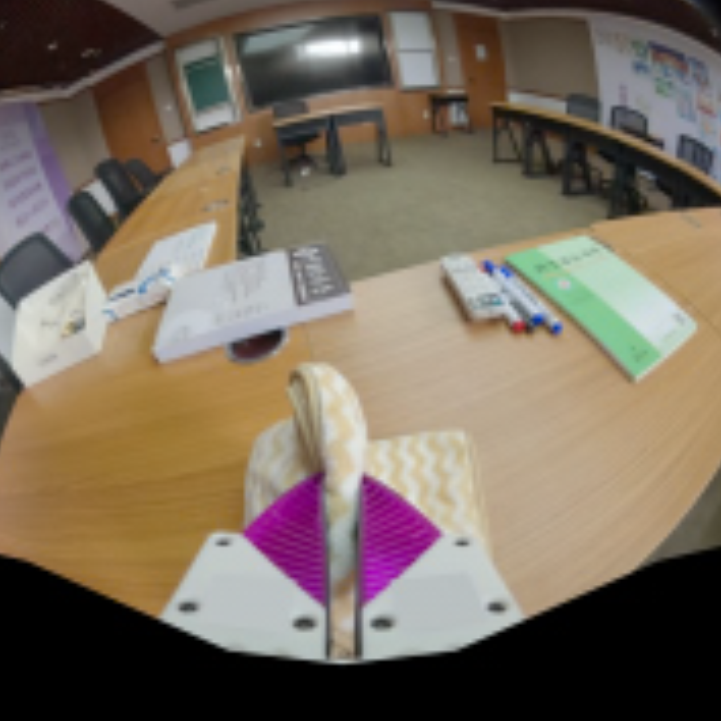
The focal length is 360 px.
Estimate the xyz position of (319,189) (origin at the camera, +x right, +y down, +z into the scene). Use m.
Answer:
(-0.407, -1.760, 3.368)

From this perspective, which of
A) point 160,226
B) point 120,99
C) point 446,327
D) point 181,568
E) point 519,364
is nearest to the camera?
point 181,568

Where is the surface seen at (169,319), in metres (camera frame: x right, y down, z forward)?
(-0.285, -0.058, 0.477)

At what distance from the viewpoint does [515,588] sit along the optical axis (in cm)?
20.5

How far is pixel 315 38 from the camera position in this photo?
365.1 cm

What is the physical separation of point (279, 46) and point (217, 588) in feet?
19.644

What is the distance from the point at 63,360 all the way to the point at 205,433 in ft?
1.265

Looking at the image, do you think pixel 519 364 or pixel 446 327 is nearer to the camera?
pixel 519 364

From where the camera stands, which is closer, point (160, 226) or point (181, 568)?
point (181, 568)

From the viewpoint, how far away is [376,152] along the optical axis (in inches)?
170.61

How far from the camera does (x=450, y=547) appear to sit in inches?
3.68

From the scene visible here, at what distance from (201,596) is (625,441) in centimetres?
36.2

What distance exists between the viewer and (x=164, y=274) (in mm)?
583

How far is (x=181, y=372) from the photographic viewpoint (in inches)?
16.84

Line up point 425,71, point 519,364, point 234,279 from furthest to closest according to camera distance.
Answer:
point 425,71 > point 234,279 > point 519,364

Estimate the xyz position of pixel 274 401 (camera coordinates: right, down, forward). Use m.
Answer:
(-0.091, 0.044, 0.375)

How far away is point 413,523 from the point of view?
0.110 meters

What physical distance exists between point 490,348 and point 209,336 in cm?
35.3

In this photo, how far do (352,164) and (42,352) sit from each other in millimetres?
4298

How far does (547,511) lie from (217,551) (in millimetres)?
262

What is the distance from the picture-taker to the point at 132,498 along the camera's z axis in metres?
0.295

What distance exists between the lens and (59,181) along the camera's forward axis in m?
2.742

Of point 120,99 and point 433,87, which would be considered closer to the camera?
point 120,99
